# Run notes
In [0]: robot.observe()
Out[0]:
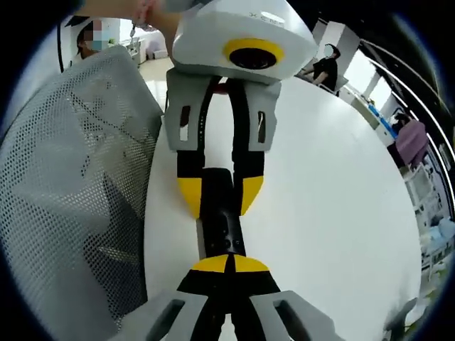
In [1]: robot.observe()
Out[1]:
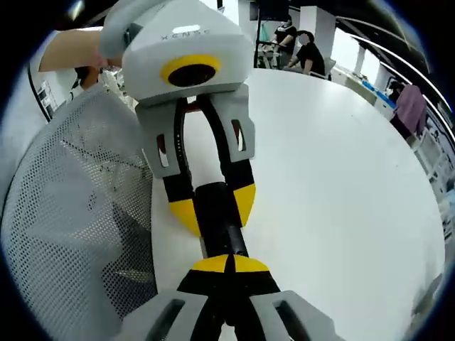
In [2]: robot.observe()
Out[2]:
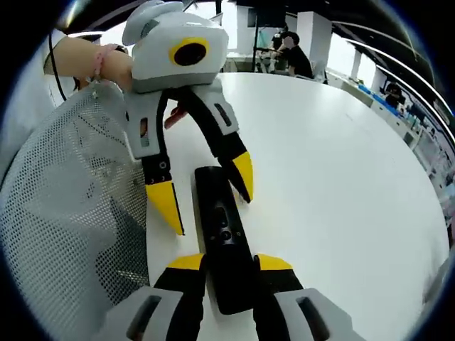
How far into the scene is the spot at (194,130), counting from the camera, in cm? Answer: roughly 25.3 cm
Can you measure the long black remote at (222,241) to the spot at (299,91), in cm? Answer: roughly 56.6 cm
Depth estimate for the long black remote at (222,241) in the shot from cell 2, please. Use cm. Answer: roughly 11.9 cm
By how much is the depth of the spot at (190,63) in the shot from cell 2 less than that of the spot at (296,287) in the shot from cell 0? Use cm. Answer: 4.1 cm
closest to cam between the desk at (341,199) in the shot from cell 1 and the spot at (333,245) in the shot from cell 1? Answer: the spot at (333,245) in the shot from cell 1
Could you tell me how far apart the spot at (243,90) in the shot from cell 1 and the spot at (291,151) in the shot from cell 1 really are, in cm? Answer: roughly 15.5 cm
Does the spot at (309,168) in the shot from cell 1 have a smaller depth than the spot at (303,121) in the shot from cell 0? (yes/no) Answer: yes
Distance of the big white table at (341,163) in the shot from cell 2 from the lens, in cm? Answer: roughly 20.7 cm
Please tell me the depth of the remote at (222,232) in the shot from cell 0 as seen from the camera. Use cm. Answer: roughly 14.1 cm
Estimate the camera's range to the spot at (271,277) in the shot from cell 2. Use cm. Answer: roughly 7.0 cm
